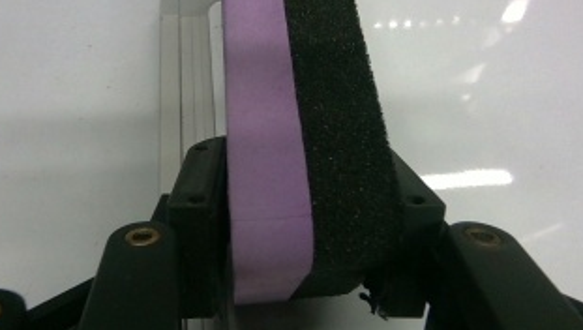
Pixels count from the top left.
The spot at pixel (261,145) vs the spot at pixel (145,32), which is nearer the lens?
the spot at pixel (261,145)
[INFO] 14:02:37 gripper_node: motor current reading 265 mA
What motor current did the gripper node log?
The gripper node logged a motor current of 265 mA.
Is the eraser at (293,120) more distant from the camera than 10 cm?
no
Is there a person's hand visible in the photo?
No, there is no hand visible in the photo.
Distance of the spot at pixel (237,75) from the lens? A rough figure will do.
7 cm
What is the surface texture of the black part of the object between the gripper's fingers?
It has a rough, grainy texture like foam or felt.
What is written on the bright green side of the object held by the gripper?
The object has no bright green side; its smooth side is light purple.
